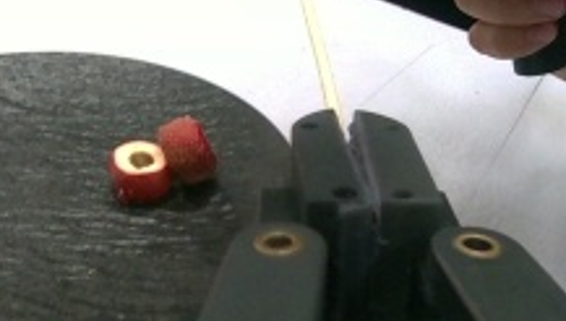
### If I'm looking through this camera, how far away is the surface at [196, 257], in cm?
23 centimeters

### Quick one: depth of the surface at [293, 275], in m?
0.07 meters

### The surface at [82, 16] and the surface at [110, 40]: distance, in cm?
4 centimeters

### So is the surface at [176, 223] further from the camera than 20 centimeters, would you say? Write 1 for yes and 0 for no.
1

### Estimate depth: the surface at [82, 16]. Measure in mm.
420 millimeters

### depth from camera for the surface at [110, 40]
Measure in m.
0.40 meters

